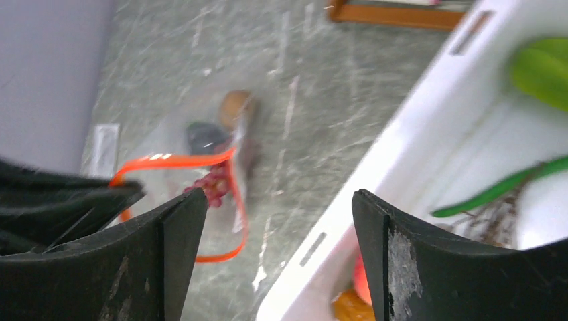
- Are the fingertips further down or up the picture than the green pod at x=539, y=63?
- down
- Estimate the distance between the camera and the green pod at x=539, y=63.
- about 272 mm
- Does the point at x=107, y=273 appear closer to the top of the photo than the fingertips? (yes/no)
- no
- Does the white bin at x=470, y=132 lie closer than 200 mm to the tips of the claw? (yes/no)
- no
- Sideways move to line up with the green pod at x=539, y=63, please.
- 242 mm to the right
